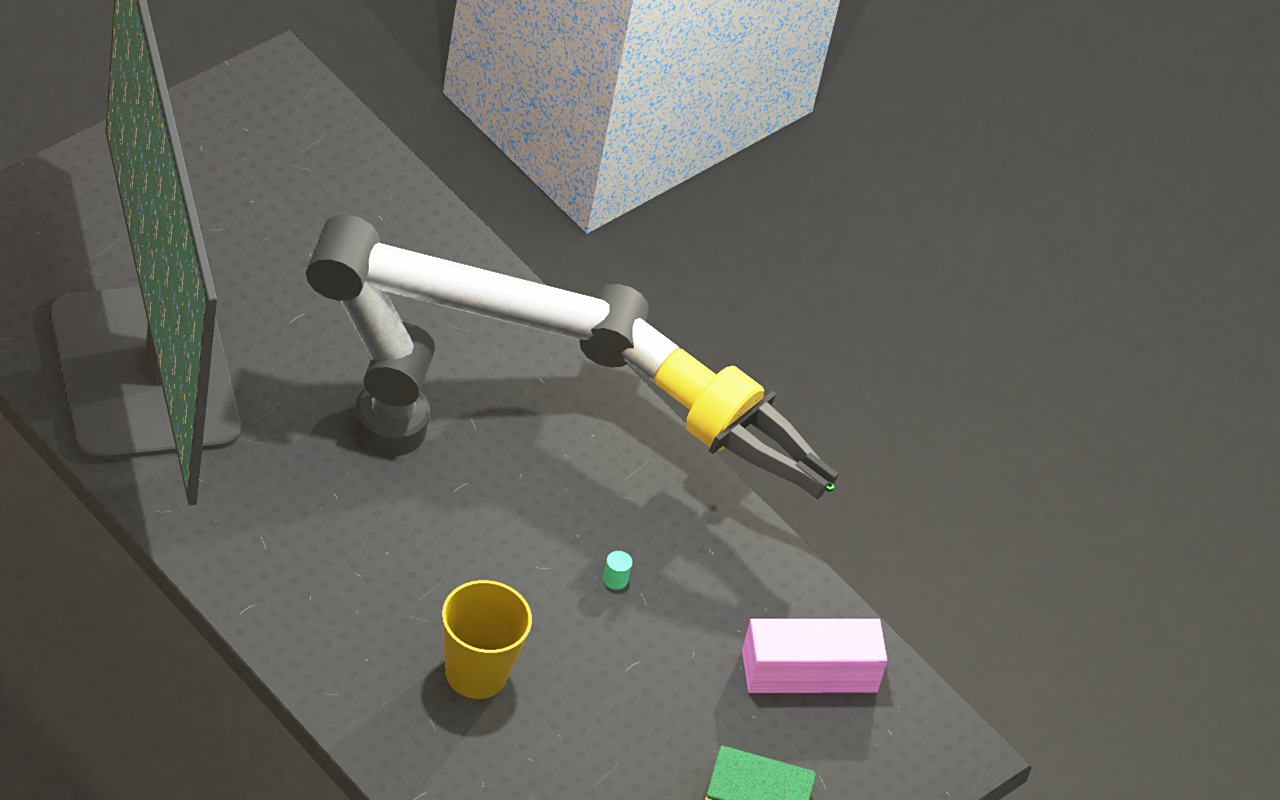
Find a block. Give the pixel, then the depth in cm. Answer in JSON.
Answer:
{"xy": [814, 655], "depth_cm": 422.6}

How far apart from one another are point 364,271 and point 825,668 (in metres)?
0.604

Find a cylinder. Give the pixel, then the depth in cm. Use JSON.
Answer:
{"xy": [617, 570], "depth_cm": 429.0}

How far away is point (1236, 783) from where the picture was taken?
16.582 feet

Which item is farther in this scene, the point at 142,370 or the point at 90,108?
the point at 90,108

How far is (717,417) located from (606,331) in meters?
0.147

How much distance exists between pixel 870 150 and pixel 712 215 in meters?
0.257

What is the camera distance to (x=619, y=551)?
4.306m

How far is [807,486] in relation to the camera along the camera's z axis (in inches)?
169.74

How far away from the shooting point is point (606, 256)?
544.8 cm

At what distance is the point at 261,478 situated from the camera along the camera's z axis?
170.90 inches

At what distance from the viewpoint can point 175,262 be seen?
13.491ft

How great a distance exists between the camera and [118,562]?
502.9 centimetres

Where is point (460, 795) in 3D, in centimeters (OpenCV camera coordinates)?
(-17.4, 38.3, 412.7)

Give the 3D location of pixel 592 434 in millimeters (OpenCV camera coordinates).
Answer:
(-50, 36, 4440)

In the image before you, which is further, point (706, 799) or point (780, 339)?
point (780, 339)

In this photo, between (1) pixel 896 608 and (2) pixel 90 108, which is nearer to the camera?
(1) pixel 896 608

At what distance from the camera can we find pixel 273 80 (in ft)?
15.414

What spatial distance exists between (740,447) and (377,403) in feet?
1.231
